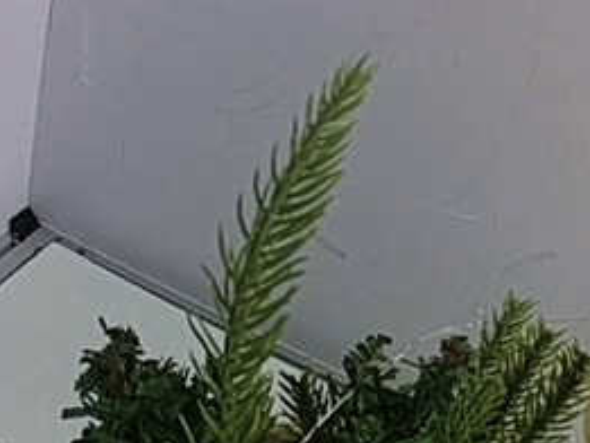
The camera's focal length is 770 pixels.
**Which is at less depth: pixel x=114, y=211 or pixel x=507, y=270?**
pixel x=507, y=270

**Between pixel x=233, y=437 and pixel x=41, y=435, which is at greater depth?**
pixel x=41, y=435

**Please estimate how far pixel x=448, y=322 lies from pixel x=233, y=437. Report lengths in mm.**
553

**how far away is pixel x=50, y=333 from the camera in this shot
Report lengths in mm.**
639

**Checking: how far is pixel x=10, y=39 from my camera right now? Report lengths in mm.**
617

**camera to pixel x=448, y=322 distance pls
Report lengths in mm.**
652

**Say how far pixel x=114, y=211 is from pixel x=50, y=333. Report lengths in mm.**
141

**Pixel x=10, y=39 and pixel x=41, y=435: distance? Report lengths in mm.**
328

